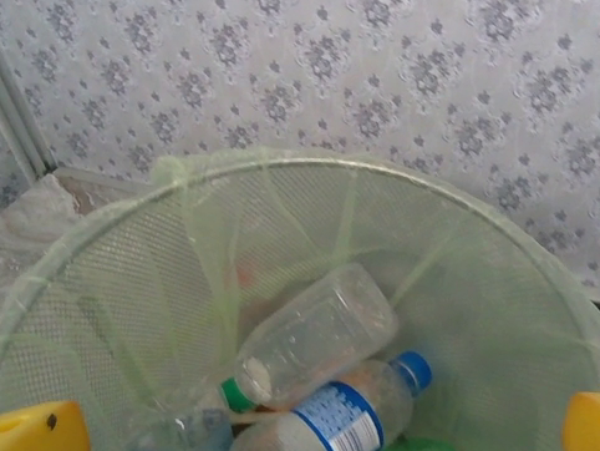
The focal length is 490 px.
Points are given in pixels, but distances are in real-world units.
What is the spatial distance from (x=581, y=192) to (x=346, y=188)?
0.356m

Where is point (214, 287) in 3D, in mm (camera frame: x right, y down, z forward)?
(-57, 41, 329)

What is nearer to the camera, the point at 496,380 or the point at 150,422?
the point at 496,380

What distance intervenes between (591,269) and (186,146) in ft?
1.824

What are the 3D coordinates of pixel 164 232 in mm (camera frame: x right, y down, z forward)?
(-79, 4, 288)

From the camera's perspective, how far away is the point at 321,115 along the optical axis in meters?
0.579

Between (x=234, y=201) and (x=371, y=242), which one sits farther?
(x=371, y=242)

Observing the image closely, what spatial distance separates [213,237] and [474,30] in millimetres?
327

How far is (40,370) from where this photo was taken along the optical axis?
22.5 centimetres

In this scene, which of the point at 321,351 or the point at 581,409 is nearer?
the point at 581,409

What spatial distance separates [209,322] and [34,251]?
429 mm

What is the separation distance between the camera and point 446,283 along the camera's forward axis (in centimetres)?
29.7

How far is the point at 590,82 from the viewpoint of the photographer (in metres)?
0.446

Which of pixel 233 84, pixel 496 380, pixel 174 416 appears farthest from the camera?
pixel 233 84

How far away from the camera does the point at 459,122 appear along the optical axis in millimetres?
521

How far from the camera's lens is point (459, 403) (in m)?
0.321

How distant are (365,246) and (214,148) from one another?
0.402 m

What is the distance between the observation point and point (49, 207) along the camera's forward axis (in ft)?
2.367

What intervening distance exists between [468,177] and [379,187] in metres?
0.306

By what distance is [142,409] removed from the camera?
1.051 ft

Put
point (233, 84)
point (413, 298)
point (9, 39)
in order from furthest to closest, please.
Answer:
point (9, 39)
point (233, 84)
point (413, 298)

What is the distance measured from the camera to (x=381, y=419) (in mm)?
304

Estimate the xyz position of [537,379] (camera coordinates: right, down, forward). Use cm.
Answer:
(11.6, 7.6, 23.1)
